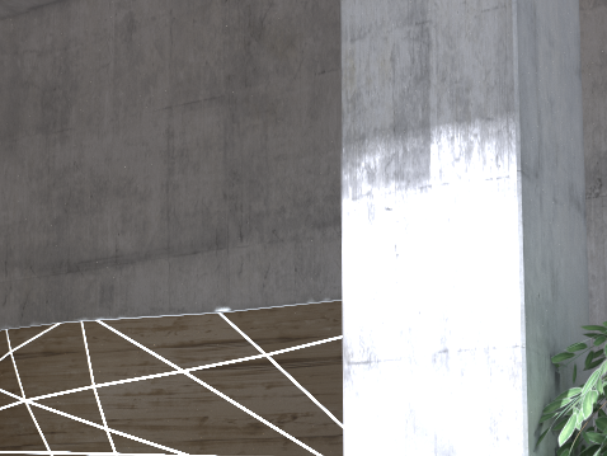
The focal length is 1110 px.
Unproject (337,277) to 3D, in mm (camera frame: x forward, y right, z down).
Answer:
(6350, 191, 284)

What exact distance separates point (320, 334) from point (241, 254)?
2.50 feet

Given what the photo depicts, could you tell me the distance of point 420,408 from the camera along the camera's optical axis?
2277 mm

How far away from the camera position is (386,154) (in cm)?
245

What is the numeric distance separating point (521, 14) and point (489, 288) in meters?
0.58

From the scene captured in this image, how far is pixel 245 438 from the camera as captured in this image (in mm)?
6325

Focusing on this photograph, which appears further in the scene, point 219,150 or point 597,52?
point 219,150

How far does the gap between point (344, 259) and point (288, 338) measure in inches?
157

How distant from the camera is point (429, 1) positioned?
248 centimetres

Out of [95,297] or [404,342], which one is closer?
[404,342]

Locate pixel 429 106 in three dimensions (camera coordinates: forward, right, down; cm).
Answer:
(243, 27, -25)

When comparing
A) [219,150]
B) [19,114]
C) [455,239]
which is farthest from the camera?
[19,114]

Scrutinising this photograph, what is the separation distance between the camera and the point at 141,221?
7133 mm

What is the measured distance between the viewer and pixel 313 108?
668 cm

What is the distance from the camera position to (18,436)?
6.89 m

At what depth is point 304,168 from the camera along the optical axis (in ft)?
21.7

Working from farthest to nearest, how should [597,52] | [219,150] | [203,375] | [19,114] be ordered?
[19,114] > [219,150] > [203,375] > [597,52]

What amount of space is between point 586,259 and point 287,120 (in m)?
4.21

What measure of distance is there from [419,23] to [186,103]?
479cm

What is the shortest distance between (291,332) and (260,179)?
97 centimetres

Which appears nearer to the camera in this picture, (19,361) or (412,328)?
(412,328)

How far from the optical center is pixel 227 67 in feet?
23.1

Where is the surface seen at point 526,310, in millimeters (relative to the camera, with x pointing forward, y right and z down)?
(2233, 445, 166)
